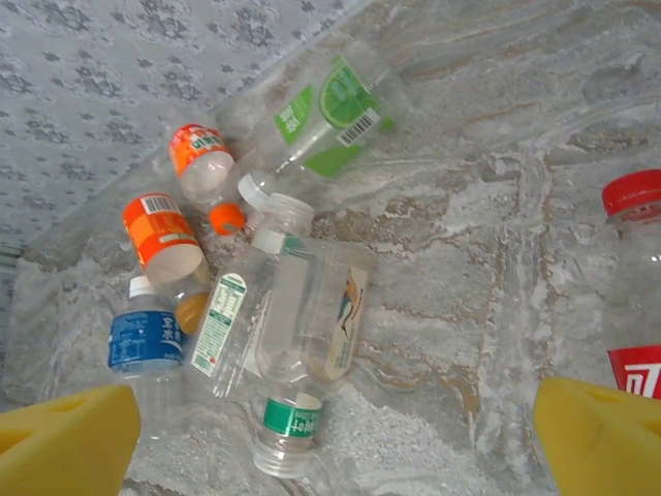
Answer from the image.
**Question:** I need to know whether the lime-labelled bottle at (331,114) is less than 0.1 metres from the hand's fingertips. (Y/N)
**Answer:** N.

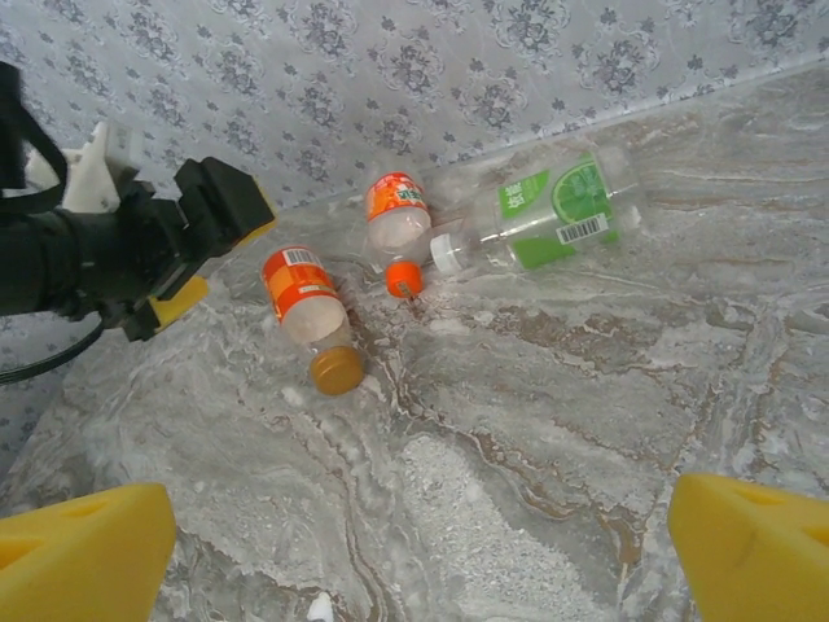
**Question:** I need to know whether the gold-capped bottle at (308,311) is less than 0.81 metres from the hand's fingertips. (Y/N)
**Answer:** Y.

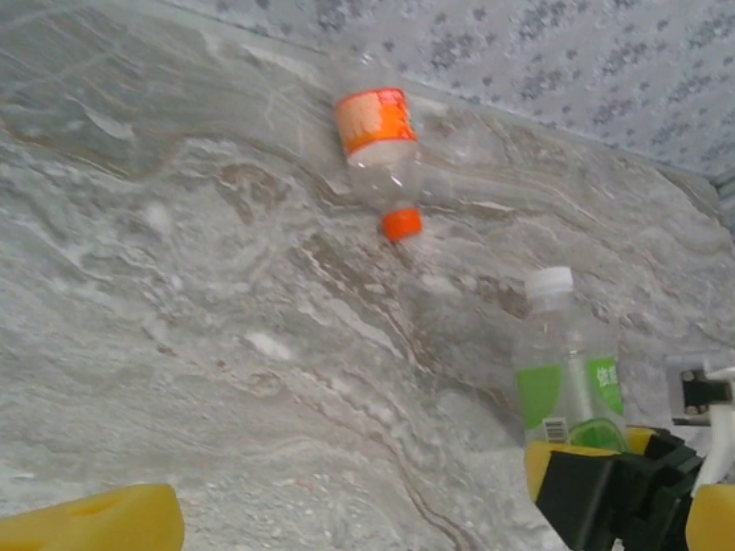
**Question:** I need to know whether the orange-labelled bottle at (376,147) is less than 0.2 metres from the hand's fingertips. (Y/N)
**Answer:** N.

